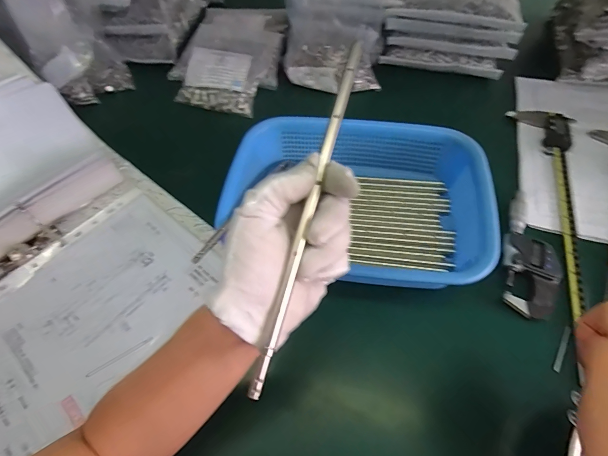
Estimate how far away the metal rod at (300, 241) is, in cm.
20.6
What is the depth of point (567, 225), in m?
0.421
